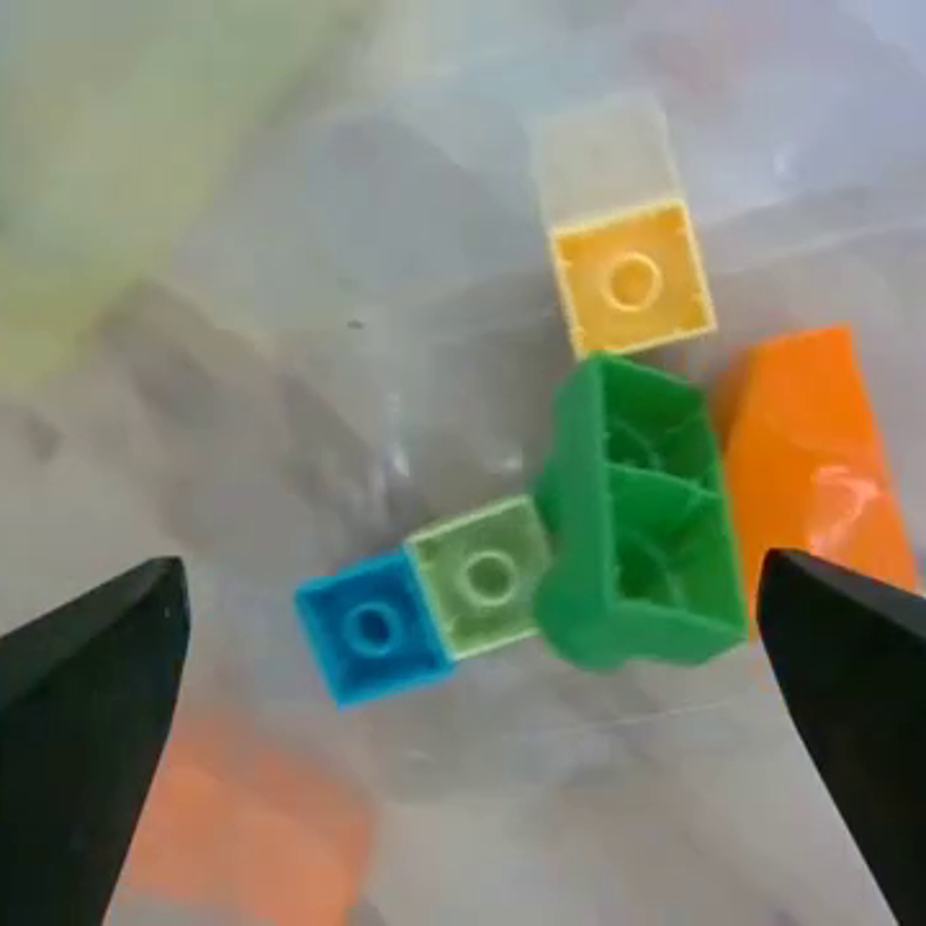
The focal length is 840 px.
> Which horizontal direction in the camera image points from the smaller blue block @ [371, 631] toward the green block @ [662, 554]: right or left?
right
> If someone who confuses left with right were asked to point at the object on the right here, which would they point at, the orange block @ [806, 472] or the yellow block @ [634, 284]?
the yellow block
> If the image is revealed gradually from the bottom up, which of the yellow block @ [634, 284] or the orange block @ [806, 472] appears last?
the yellow block
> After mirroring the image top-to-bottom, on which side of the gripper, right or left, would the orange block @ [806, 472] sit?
right
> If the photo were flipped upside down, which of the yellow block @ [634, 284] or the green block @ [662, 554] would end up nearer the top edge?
the green block
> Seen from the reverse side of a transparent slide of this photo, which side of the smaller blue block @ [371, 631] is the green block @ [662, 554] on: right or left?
left
